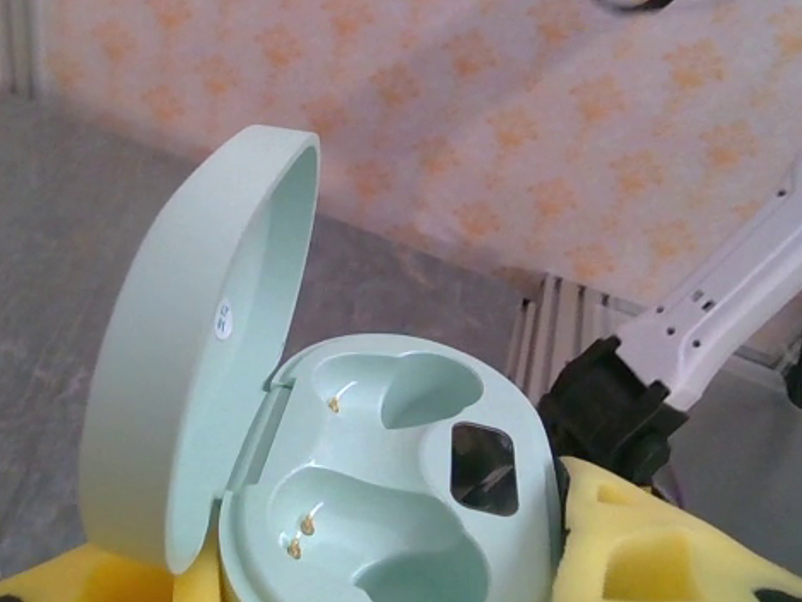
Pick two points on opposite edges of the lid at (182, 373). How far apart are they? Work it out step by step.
Real span: about 4.8 cm
Edge pixels: (121, 552), (267, 127)
Span in pixels = sqrt((267 - 121)^2 + (552 - 127)^2) = 449 px
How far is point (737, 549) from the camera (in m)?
0.07
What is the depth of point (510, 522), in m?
0.08
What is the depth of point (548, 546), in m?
0.07
